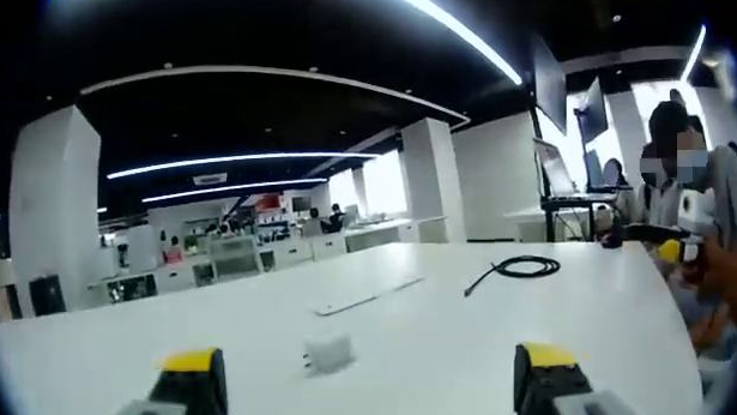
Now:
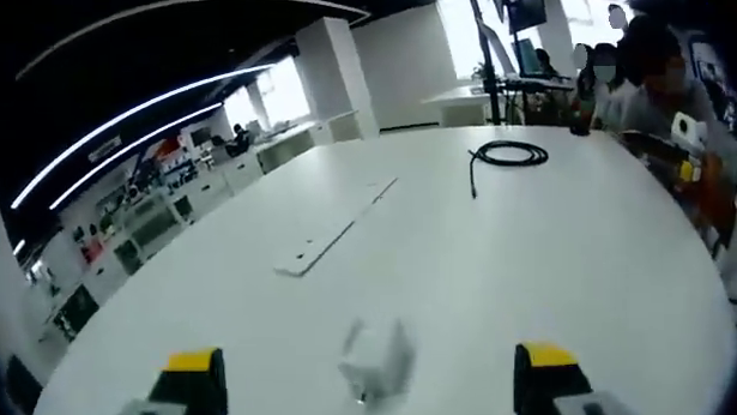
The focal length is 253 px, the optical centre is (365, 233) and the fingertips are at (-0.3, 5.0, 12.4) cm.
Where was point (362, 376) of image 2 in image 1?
[316, 349]
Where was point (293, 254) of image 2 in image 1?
[325, 304]
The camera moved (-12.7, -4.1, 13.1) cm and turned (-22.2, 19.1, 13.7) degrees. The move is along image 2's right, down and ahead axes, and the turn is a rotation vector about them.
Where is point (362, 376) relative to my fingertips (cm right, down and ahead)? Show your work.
Same point in image 1: (316, 349)
Lens distortion: large, but it mostly cancels out here
Without the rotation = (316, 349) rotated by (22.2, -19.1, -13.7) degrees = (248, 268)
Shift in x = 248 - 362 = -114 px
Pixels from centre = 248 - 365 = -117 px
Depth = (focal length * move right - pixels from centre * move ahead) / shift = (253 * (-12.7) - (-117) * 13.1) / (-114) = (-3213.1 - (-1532.7)) / (-114) = -1680.4 / (-114) = 14.7 cm
Right of the camera ~ -0.2 cm
Down from the camera ~ 9.3 cm
From the fingertips = (right, down, depth) - fingertips = (-0.2, 9.3, 14.7) - (-0.3, 5.0, 12.4) = (0.1, 4.3, 2.3) cm
Between the fingers? no
